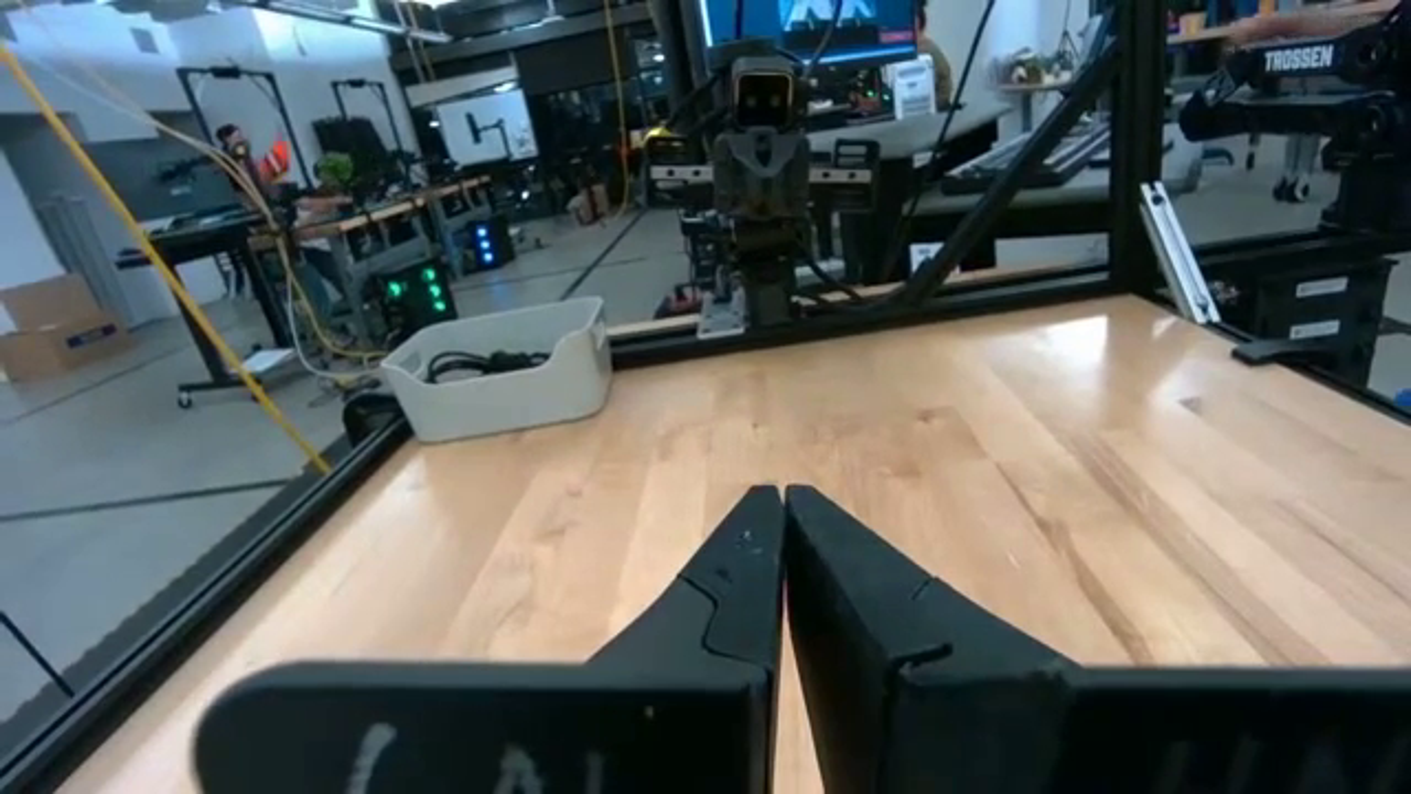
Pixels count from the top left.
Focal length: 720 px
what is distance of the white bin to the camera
Approx. 63 centimeters
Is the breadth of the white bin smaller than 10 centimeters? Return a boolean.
False
